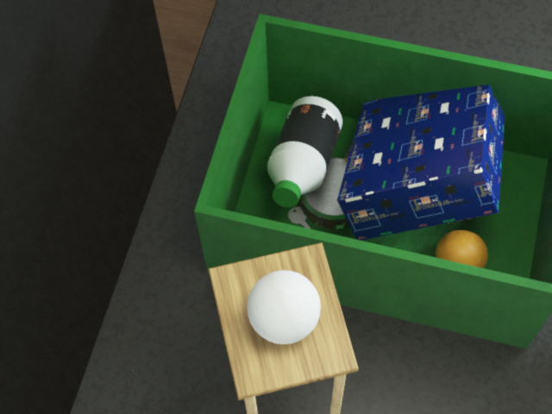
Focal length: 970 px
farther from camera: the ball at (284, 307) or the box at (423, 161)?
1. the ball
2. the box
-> 2
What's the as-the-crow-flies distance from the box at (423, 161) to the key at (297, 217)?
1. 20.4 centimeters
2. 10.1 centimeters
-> 1
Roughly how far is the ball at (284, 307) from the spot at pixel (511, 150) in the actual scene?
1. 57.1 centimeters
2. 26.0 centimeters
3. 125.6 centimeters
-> 1
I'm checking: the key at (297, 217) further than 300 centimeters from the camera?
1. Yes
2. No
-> 2
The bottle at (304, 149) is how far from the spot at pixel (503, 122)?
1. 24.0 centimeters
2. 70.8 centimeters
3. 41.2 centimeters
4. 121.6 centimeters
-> 1
